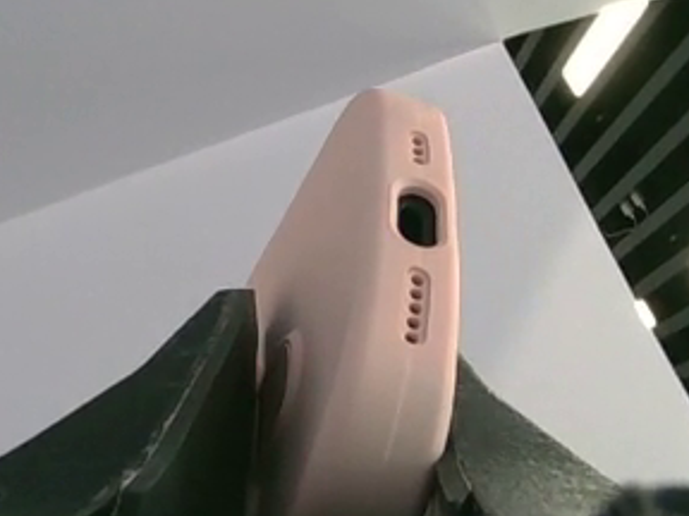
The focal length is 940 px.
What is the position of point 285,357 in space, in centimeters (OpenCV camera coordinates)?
(-0.8, 1.3, 12.6)

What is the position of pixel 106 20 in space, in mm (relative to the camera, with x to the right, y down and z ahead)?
(-167, -167, 655)

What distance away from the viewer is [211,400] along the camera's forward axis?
10.3cm

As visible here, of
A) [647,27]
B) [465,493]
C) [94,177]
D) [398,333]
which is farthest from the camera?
[647,27]

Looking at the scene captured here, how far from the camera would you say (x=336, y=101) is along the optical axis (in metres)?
0.966

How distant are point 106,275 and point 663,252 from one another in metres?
2.519

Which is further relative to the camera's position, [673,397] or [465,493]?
[673,397]

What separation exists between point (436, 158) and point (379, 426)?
0.036 m

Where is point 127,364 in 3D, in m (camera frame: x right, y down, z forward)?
(-0.197, 0.097, 0.868)

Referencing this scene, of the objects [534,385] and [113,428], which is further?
[534,385]

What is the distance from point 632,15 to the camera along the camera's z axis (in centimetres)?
269.2

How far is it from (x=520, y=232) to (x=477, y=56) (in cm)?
20.8

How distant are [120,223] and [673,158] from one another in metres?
2.270

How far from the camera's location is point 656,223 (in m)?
2.953

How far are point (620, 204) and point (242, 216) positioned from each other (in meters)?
2.431

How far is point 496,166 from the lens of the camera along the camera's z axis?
100.1 cm

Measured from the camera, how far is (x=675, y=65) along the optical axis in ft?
8.485

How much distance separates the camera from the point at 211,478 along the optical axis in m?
0.101

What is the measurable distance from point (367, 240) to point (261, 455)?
0.034 metres

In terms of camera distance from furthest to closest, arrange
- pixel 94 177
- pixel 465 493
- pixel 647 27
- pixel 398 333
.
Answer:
pixel 647 27, pixel 94 177, pixel 398 333, pixel 465 493

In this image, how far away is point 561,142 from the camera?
3329 millimetres

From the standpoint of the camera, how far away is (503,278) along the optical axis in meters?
0.961

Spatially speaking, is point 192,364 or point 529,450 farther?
point 192,364
